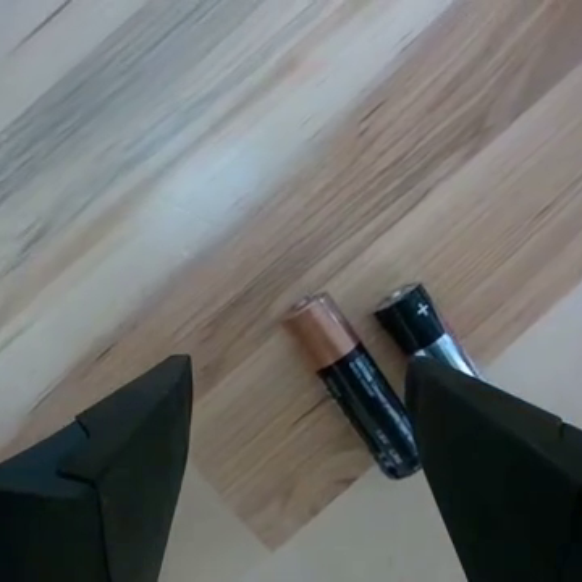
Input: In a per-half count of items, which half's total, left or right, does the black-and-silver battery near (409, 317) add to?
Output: right
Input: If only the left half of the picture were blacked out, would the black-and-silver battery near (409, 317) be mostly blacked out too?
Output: no
